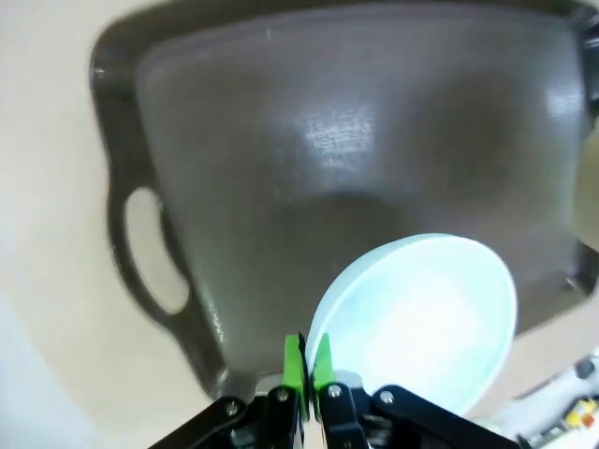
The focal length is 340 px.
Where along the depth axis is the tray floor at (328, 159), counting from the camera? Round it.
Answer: The distance between the camera and the tray floor at (328, 159) comes out to 20cm.
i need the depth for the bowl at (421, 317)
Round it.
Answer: The bowl at (421, 317) lies at roughly 16cm from the camera.
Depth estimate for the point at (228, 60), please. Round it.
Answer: Along the camera's viewing axis, the point at (228, 60) is 17cm out.
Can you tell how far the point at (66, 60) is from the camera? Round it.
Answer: The depth at the point at (66, 60) is 15cm.
